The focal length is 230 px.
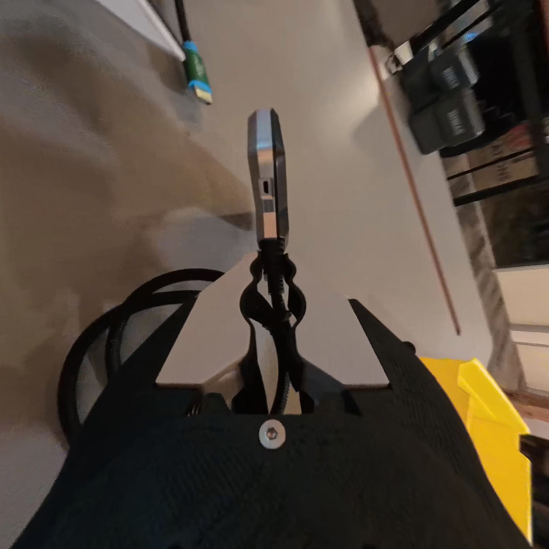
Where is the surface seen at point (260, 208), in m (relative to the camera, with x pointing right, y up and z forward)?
(-0.008, 0.036, 0.127)

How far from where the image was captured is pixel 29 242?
0.13 metres

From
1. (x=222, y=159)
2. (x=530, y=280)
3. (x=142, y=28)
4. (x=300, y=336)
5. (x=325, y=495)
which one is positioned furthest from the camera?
(x=530, y=280)

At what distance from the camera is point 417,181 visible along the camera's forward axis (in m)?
0.42

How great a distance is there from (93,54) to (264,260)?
0.584 ft

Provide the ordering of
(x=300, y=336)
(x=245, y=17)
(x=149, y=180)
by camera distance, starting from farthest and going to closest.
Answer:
(x=245, y=17) > (x=149, y=180) > (x=300, y=336)

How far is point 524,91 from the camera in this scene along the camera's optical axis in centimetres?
104.0

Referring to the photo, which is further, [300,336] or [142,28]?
[142,28]

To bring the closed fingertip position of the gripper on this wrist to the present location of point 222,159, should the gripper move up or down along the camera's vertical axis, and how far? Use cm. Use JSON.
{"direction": "up", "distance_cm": 8.6}

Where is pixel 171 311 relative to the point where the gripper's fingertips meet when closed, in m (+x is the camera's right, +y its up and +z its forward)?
(-0.073, -0.039, 0.011)

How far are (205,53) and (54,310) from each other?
22.9 centimetres

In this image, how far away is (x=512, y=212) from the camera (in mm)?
2920

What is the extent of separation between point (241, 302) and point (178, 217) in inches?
4.39

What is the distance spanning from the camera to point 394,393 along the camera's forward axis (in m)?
0.06

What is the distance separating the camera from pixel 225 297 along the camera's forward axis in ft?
0.32

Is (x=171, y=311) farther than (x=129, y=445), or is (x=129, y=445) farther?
(x=171, y=311)

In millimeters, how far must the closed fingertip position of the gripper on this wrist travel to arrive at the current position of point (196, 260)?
65

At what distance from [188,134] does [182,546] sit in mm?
220

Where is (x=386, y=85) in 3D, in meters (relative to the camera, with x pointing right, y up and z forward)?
(0.186, 0.313, 0.381)

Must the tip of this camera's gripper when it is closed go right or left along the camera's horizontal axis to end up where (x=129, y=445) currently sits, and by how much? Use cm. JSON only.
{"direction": "left", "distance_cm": 3.2}

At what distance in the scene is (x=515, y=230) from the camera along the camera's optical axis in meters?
2.96

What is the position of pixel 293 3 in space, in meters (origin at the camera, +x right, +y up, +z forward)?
(0.022, 0.315, 0.268)

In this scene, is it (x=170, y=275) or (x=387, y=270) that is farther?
(x=387, y=270)

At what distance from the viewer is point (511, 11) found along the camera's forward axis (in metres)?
0.98

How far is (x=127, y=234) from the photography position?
0.15 meters

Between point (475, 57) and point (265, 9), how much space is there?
1.78 meters

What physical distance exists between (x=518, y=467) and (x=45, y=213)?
1.711 ft
